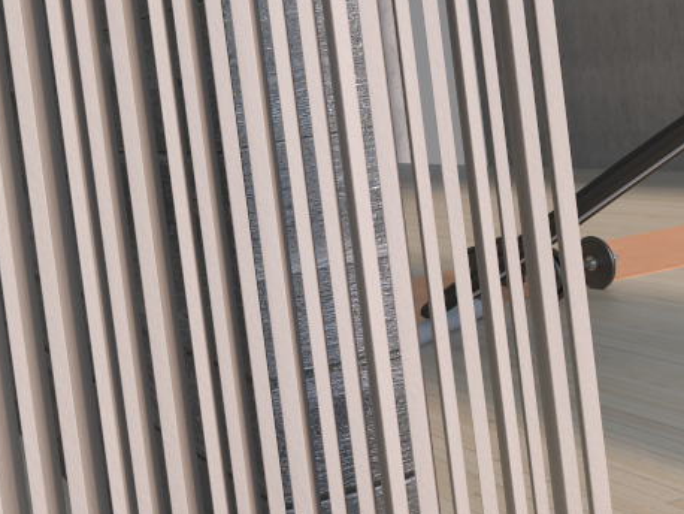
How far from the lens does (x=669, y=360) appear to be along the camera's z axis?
338 cm

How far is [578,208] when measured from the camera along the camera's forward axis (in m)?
3.45

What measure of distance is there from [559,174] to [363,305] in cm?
22

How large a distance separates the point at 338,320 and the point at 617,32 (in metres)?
6.93

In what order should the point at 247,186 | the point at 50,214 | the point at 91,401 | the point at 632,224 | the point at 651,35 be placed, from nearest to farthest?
the point at 50,214 < the point at 91,401 < the point at 247,186 < the point at 632,224 < the point at 651,35

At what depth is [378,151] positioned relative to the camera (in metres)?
1.15

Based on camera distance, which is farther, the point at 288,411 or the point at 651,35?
the point at 651,35

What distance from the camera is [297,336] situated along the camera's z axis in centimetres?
116

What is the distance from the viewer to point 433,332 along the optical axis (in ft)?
3.95

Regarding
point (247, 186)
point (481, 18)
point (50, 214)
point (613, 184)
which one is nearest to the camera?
point (50, 214)

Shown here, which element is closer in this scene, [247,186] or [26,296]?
[26,296]

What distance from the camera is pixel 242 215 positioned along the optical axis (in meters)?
1.09

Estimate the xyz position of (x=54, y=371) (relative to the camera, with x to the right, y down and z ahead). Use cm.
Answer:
(-23, 9, 104)

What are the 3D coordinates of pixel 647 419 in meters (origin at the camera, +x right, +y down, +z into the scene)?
(0.64, 0.34, 2.91)

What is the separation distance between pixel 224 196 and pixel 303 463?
0.64m

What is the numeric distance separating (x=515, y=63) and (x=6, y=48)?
1.83m

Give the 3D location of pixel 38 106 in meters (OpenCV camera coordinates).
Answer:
(-0.24, -0.12, 1.02)

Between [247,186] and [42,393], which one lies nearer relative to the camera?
[42,393]

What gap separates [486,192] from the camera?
119cm

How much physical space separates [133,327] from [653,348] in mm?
2630

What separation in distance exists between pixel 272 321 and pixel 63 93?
0.86 feet

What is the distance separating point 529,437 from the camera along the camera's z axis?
124cm

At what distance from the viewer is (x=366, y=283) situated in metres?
1.15
